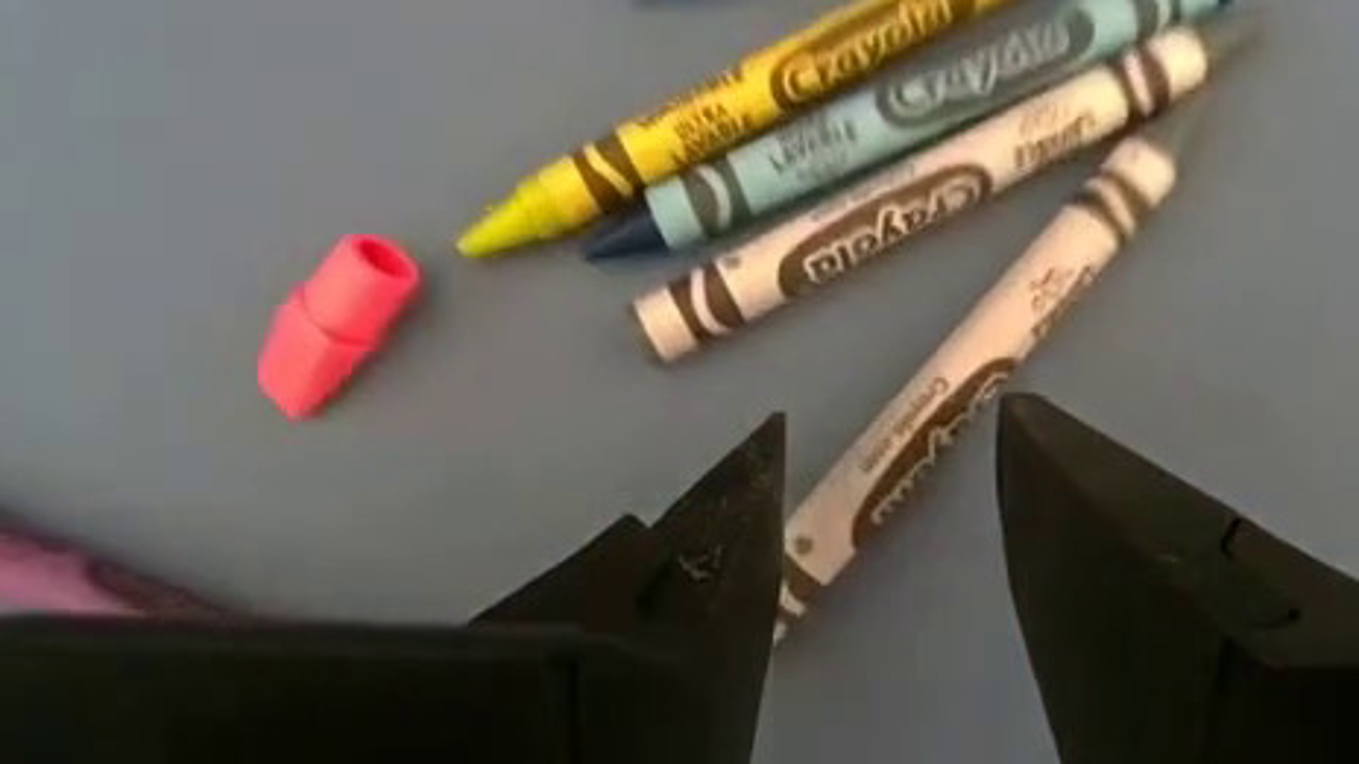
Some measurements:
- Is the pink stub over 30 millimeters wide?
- No
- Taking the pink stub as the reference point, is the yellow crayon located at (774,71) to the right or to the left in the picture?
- Right
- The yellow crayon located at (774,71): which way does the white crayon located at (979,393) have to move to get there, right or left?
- Left
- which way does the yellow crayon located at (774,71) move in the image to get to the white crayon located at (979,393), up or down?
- Down
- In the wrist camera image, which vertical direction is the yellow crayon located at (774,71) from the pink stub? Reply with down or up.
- Up
